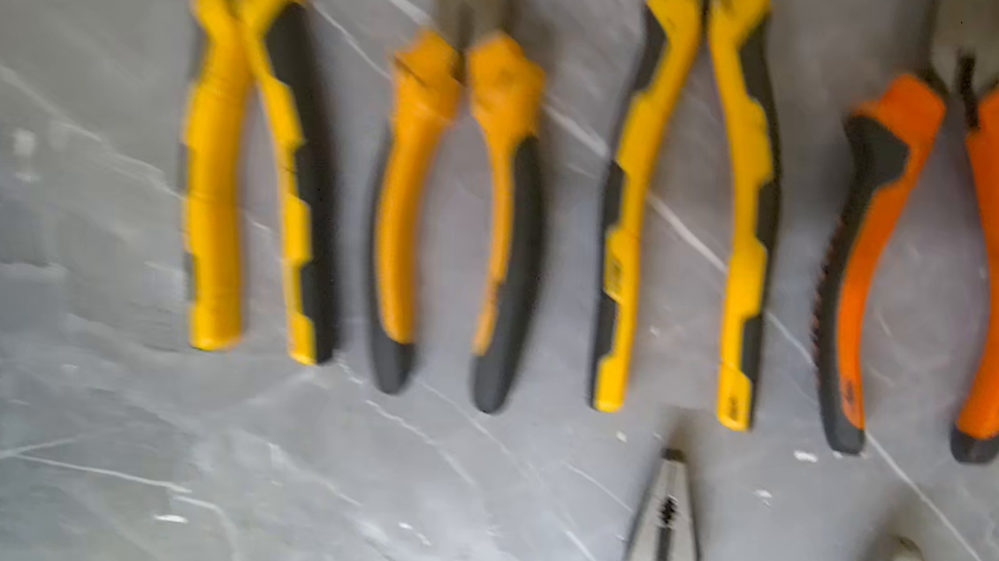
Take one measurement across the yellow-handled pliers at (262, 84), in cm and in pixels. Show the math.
Actual size ≈ 4.4 cm
Endpoints: (190, 87), (317, 82)
Apparent size = sqrt((317 - 190)^2 + (87 - 82)^2) = 127 px
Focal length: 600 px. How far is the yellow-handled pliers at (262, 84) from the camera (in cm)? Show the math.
Distance from the camera = focal length * actual size / apparent size = 600 * 4.4 / 127 = 20.8 cm
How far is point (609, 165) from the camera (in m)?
0.18
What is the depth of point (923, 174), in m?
0.17
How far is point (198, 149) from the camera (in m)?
0.20
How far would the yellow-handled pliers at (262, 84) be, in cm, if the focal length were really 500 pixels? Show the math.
Distance from the camera = focal length * actual size / apparent size = 500 * 4.4 / 127 = 17.3 cm
